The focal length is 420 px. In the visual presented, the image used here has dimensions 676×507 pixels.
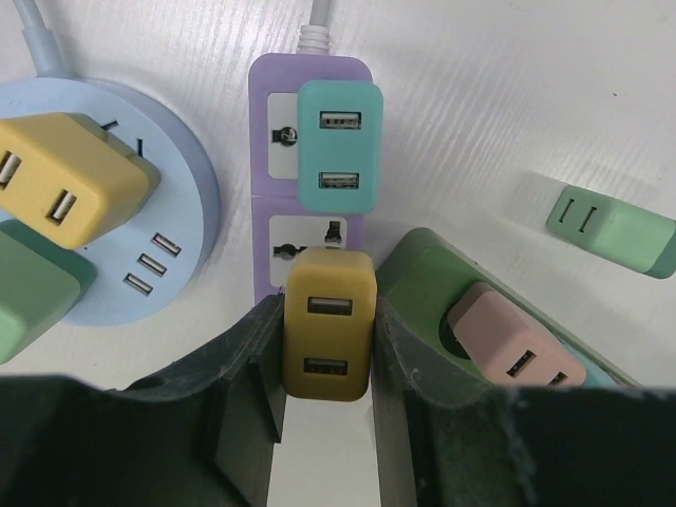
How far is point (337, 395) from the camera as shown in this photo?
0.406 ft

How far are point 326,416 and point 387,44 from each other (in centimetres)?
20.8

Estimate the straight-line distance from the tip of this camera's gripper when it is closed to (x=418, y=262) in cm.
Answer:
6.0

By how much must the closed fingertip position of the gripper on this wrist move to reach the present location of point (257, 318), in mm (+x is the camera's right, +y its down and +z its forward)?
(-19, 1, -35)

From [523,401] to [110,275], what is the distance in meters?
0.194

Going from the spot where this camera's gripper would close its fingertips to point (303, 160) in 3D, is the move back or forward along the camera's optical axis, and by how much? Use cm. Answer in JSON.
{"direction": "back", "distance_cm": 2.3}

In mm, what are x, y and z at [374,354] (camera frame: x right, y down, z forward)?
(10, 29, 125)

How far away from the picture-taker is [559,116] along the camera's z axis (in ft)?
0.652

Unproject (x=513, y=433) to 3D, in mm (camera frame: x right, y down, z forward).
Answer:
(13, 14, 32)

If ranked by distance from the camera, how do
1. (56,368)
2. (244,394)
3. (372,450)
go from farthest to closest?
(372,450) → (56,368) → (244,394)

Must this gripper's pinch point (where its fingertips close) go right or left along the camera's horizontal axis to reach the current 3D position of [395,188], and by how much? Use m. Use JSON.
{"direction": "right", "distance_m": 0.031}

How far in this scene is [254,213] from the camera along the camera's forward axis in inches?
7.01

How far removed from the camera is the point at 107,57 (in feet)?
0.589

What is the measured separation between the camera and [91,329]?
0.225m

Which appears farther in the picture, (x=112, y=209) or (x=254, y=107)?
(x=254, y=107)

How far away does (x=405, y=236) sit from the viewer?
216 mm

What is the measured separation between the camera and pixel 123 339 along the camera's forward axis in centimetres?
22.8

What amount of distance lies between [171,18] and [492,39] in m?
0.142

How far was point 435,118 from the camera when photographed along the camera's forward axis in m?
0.196

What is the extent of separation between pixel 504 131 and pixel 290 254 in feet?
0.390

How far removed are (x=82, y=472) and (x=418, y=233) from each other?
0.182 meters

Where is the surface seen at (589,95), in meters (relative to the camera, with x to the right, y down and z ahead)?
(0.119, -0.078, 0.196)

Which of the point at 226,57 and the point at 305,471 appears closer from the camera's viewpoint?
the point at 226,57

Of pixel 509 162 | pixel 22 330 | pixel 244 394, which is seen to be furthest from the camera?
pixel 509 162

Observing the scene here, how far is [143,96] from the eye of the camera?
18.1 centimetres

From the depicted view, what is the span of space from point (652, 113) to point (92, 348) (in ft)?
1.043

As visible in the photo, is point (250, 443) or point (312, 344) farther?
point (312, 344)
